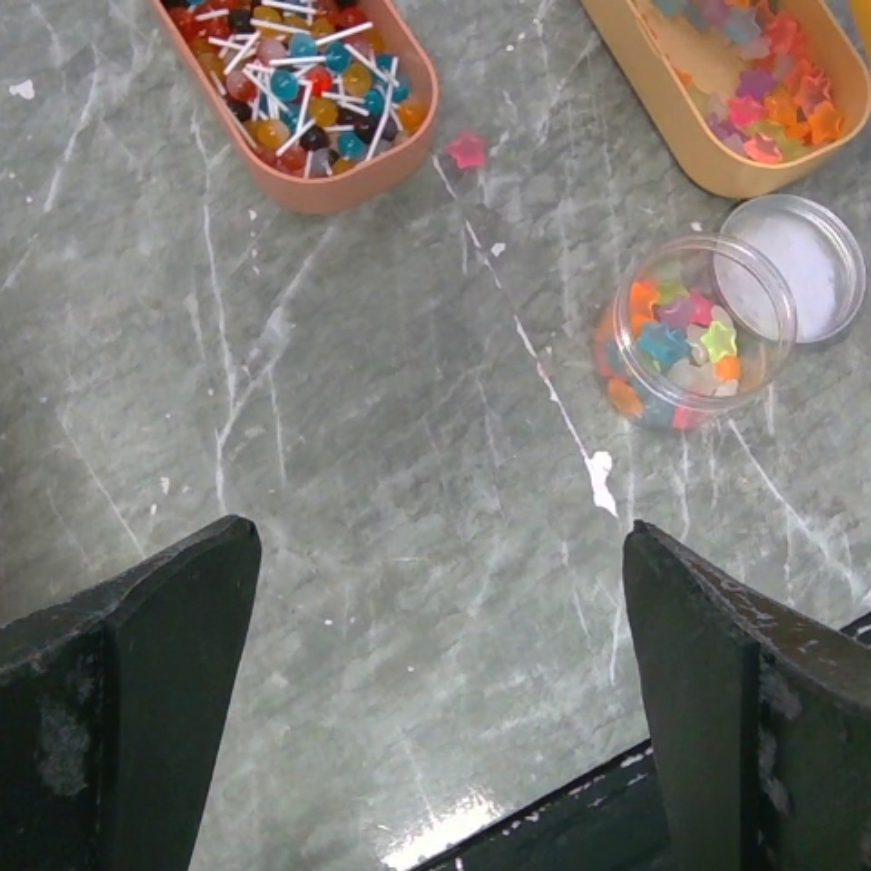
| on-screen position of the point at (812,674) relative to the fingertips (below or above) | below |
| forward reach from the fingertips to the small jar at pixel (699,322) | 216 mm |
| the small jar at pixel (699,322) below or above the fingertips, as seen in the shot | above |
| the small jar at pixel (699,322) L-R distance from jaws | right by 120 mm |
